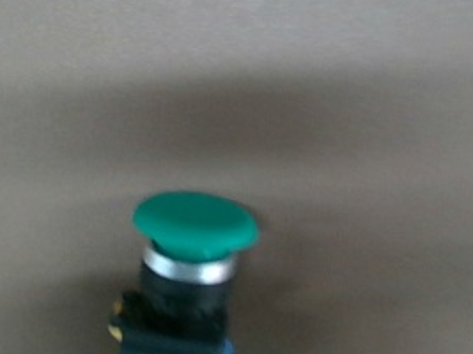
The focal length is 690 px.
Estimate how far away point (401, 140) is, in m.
0.228
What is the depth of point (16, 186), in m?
0.232
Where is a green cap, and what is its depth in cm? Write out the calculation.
Pixel: (192, 227)
Edges: (135, 226), (255, 226)
Size in pixels = 255 − 135 = 120 px
Real size ≈ 3.6 cm
Depth = focal length × real size / size in pixels = 690 × 3.6 / 120 = 20.7 cm
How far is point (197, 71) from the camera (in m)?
0.226
